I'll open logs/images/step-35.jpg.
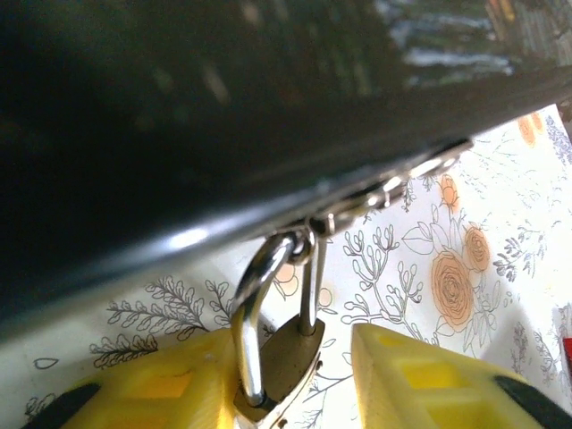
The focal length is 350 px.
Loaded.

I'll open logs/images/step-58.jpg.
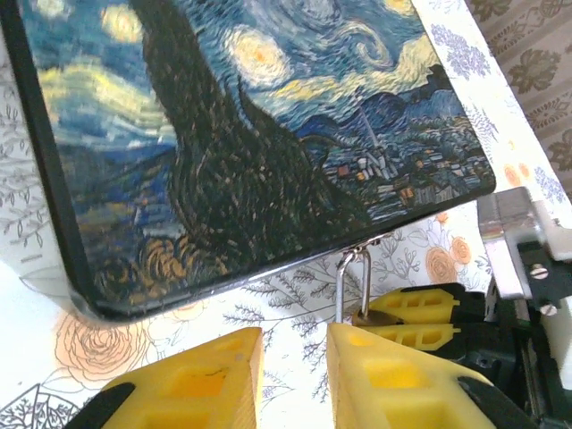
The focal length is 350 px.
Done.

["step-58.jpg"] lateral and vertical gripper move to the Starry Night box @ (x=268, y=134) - left 1.0 centimetres / up 4.0 centimetres
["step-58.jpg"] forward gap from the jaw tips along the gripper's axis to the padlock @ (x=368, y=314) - 10.0 centimetres
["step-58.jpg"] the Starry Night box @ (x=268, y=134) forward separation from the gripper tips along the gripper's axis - 7.2 centimetres
